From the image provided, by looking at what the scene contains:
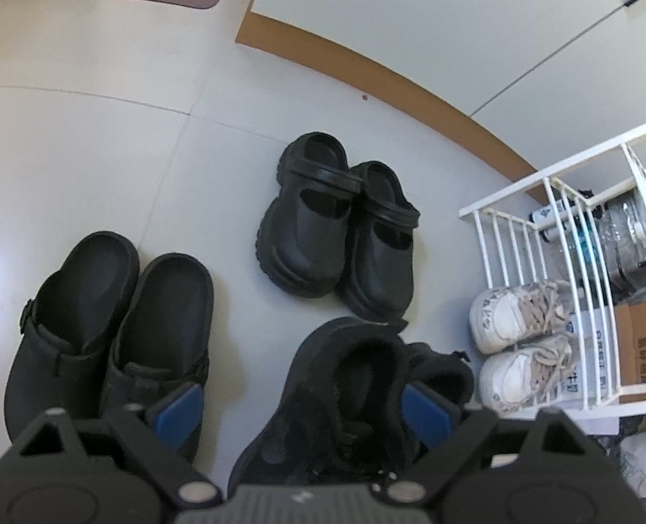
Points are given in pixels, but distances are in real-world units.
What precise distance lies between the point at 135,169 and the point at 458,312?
1.919 ft

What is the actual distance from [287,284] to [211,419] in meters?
0.194

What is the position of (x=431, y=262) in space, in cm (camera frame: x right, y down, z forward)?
(19.5, -0.1, 62.1)

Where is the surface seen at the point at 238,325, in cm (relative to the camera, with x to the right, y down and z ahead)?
(-10.7, 8.0, 43.9)

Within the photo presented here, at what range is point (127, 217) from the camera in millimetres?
417

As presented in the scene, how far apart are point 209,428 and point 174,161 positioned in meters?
0.368

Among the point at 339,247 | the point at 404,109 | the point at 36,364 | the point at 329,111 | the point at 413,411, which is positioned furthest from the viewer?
the point at 404,109

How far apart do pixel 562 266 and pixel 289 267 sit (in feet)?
2.775

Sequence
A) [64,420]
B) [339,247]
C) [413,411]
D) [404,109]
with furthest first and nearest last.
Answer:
1. [404,109]
2. [339,247]
3. [413,411]
4. [64,420]

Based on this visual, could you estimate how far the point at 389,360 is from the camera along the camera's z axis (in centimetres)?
32.8

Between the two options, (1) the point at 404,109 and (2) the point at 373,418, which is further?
(1) the point at 404,109

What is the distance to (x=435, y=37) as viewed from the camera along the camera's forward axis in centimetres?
52.1

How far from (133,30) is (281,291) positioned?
1.945 feet

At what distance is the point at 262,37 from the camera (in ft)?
1.912

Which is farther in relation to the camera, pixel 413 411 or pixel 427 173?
pixel 427 173

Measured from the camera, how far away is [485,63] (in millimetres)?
549

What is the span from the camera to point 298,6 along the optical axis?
501 mm

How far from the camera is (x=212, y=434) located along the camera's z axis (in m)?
0.379

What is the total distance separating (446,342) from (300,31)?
2.042ft

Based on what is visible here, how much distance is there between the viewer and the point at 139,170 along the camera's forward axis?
44.4 centimetres

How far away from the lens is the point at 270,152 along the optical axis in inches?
21.48

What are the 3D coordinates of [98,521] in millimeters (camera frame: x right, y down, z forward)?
(-39, 44, 40)

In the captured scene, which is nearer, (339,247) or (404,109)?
(339,247)
